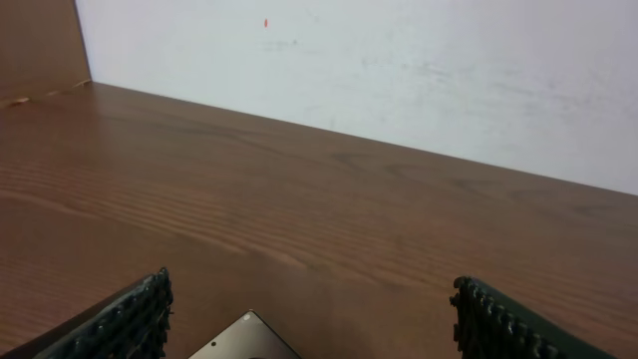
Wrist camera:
Operator: What distance separates the white wall located at (399, 70) from the surface at (64, 306)? Round it.
Robot: Going straight from the white wall located at (399, 70) to the surface at (64, 306) covers 53 cm.
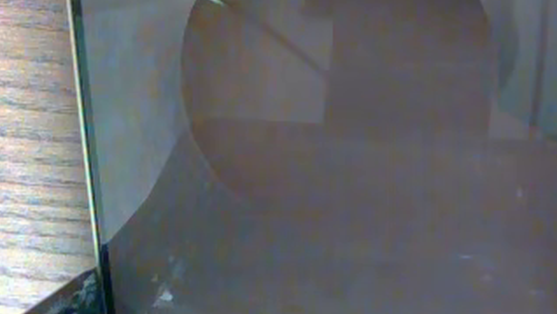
Operator: What distance separates the surface at (91, 239) from the surface at (394, 30)? Round it.
Robot: Going straight from the surface at (91, 239) to the surface at (394, 30) covers 6 cm.
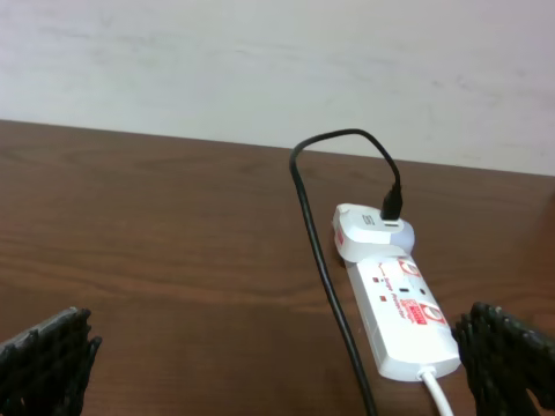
Operator: What distance separates the white adapter located at (374, 225) from the surface at (308, 391)? Round it.
Robot: Going straight from the white adapter located at (374, 225) to the surface at (308, 391) covers 16 cm.
